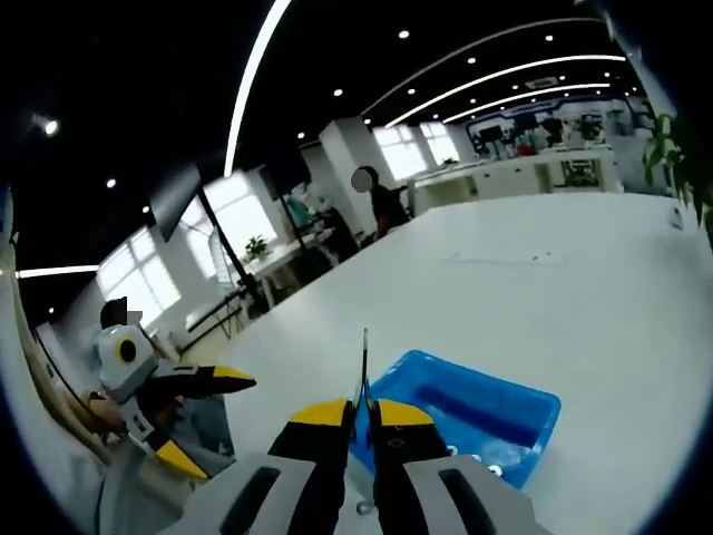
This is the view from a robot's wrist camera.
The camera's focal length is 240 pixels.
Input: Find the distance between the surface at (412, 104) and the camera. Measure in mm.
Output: Around 3742 mm.
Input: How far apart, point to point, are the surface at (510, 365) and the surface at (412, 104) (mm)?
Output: Around 5314 mm.
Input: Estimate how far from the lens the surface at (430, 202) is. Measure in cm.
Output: Around 313.1 cm.
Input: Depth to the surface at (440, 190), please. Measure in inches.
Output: Around 120.9 in.
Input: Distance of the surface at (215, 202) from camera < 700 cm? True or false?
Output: True.
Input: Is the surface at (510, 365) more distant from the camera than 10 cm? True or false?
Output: True.
